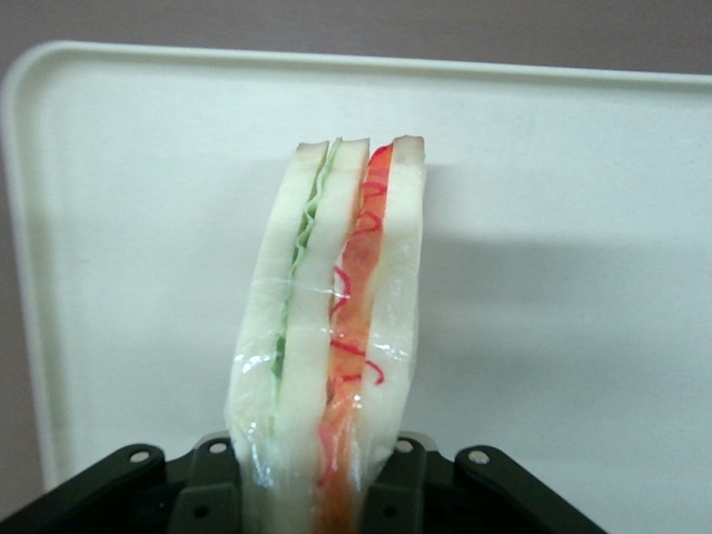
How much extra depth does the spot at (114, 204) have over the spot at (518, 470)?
It's 102 mm deeper.
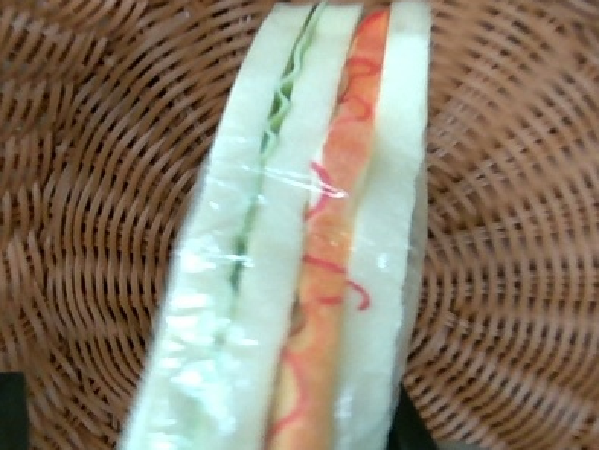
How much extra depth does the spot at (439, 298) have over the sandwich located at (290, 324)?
It's 96 mm deeper.
